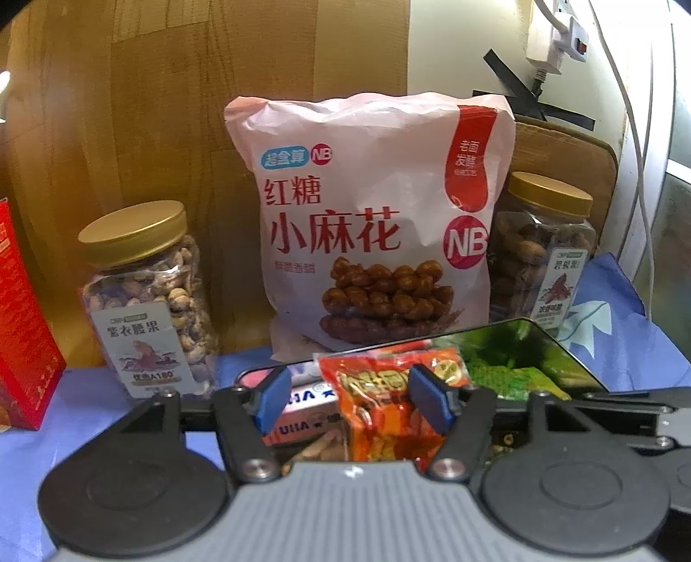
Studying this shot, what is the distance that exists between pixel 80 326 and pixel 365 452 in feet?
1.057

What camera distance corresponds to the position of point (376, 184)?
0.697 feet

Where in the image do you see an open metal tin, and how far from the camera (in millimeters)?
[529,343], 209 millimeters

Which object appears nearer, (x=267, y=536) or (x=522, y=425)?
(x=267, y=536)

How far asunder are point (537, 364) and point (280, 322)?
21.4 centimetres

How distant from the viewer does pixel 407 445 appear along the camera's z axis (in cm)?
13.2

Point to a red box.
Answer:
(22, 324)

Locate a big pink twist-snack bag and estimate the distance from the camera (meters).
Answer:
[372, 216], 0.218 meters

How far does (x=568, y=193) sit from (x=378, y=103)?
184 mm

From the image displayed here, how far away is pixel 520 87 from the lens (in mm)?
258

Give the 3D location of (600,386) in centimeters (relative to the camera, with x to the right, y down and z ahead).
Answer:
(15.0, 5.3, 14.7)

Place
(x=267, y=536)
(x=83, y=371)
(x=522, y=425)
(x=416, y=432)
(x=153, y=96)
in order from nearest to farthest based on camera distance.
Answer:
(x=267, y=536) < (x=522, y=425) < (x=416, y=432) < (x=153, y=96) < (x=83, y=371)

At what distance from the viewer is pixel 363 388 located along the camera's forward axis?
155 millimetres

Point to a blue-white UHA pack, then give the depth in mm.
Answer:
(302, 415), 163 mm

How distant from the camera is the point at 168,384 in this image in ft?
0.707

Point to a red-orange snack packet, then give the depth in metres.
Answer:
(380,411), 0.142 metres

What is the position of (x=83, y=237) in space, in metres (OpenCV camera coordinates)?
(-0.185, -0.041, 0.160)

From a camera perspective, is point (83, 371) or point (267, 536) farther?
point (83, 371)

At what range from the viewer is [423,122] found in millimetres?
204

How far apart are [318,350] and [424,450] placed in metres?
0.166

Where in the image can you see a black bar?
[626,407]

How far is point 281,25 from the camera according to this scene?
0.182 meters

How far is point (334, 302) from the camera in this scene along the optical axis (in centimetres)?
24.9
